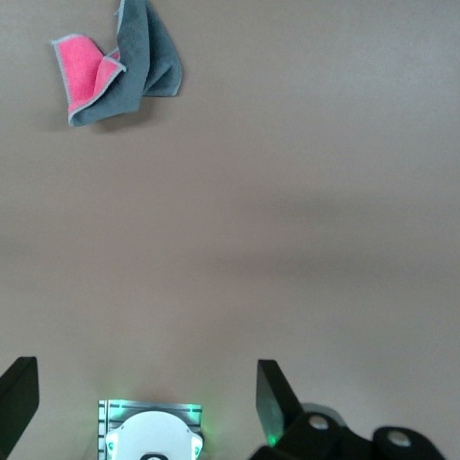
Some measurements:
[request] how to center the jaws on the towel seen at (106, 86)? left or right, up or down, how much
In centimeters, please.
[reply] left by 6.8, up by 19.8
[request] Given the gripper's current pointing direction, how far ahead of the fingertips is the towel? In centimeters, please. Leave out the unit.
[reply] 29.7
